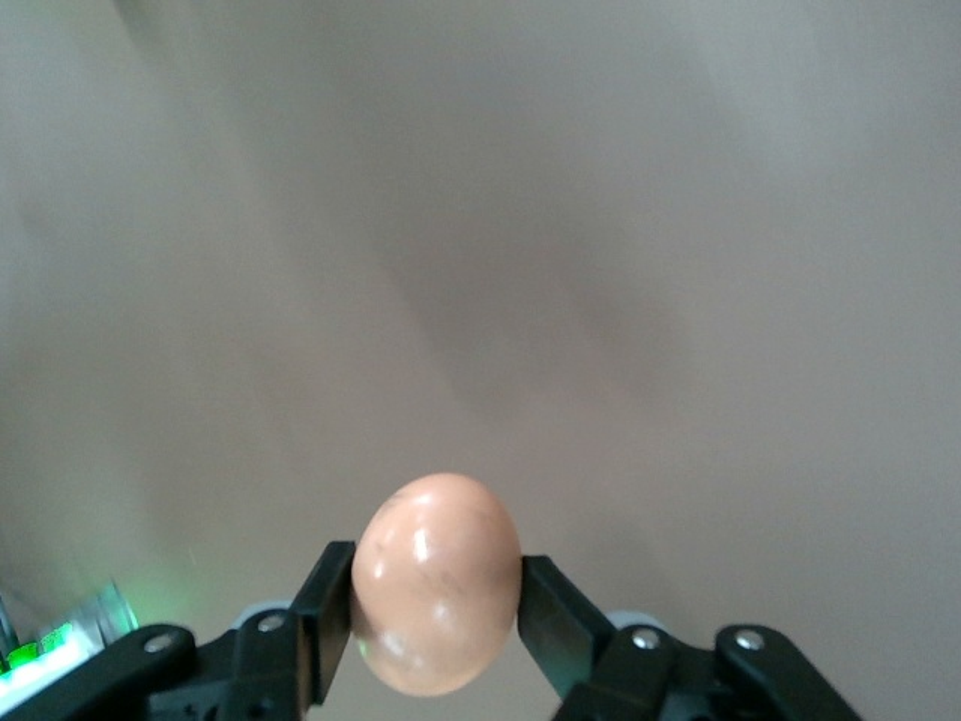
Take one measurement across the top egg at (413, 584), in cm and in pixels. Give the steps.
Actual span: about 4.1 cm
Edges: (353, 584), (520, 584)
Span in the image = 520 - 353 = 167 px
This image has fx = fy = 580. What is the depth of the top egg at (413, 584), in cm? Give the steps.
Distance = focal length * actual span / span in the image = 580 * 4.1 / 167 = 14.2 cm
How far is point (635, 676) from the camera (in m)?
0.099
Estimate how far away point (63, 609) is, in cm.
56.7
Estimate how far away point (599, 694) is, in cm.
8.9
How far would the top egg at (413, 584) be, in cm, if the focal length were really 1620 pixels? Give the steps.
Distance = focal length * actual span / span in the image = 1620 * 4.1 / 167 = 39.8 cm
